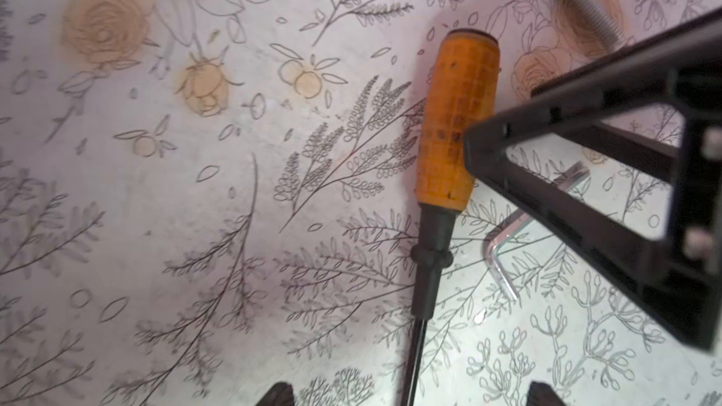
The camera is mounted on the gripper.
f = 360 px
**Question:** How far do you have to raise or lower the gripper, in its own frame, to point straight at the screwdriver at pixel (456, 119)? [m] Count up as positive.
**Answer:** 0.051

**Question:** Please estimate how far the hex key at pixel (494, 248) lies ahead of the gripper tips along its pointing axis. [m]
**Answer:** 0.069

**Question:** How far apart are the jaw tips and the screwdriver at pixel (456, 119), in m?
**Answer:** 0.089

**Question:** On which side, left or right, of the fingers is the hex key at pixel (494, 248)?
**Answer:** right

